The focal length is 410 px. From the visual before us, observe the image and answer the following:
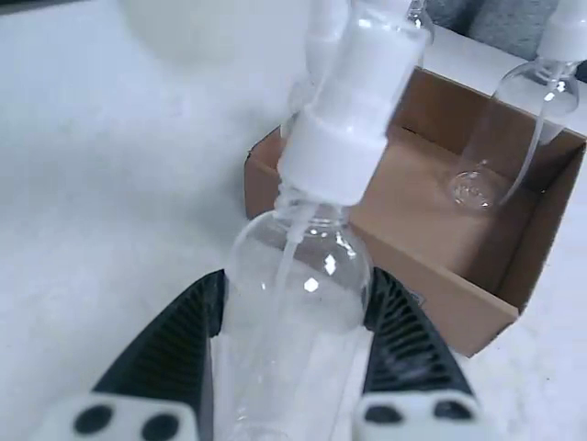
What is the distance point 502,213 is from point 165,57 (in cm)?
30.6

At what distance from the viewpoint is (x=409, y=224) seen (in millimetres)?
268

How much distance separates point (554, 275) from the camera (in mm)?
255

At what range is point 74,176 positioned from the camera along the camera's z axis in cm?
27.9

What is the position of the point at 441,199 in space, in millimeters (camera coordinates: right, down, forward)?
(101, -14, 282)

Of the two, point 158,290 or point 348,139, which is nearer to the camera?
point 348,139

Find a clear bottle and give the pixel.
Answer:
(302, 286)

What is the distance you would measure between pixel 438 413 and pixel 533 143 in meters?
0.21

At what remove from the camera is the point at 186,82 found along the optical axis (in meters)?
0.35

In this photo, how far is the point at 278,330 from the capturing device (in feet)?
0.36

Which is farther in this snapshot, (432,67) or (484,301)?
(432,67)

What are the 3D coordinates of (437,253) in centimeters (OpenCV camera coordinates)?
(8.9, 2.0, 25.4)

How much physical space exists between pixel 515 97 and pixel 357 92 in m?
0.18

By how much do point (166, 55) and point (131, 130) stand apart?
10.2 cm

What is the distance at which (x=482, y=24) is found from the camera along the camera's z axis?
402 millimetres

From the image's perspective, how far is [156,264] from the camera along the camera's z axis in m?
0.24

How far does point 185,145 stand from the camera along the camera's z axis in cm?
30.6

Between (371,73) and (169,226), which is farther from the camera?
(169,226)
